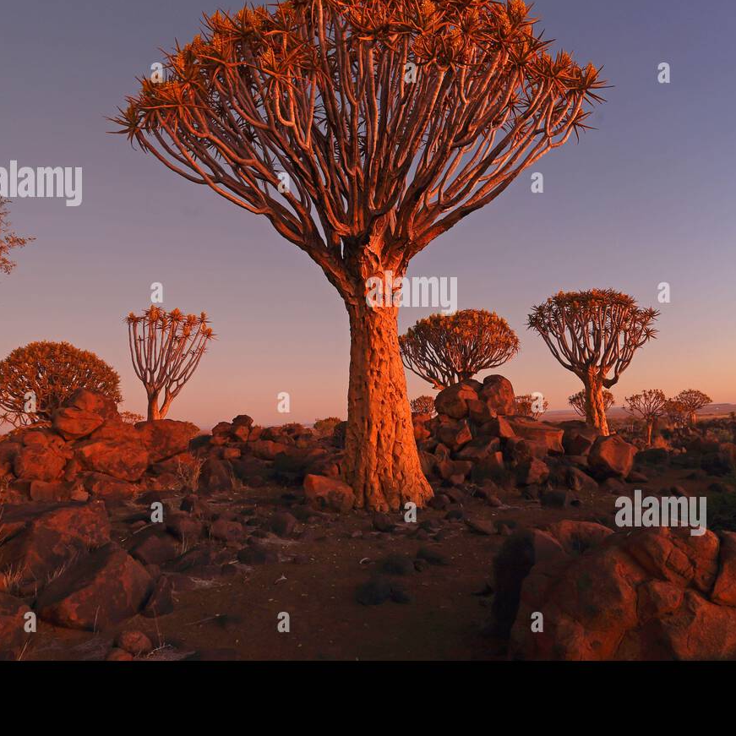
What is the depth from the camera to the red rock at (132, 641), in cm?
521.5
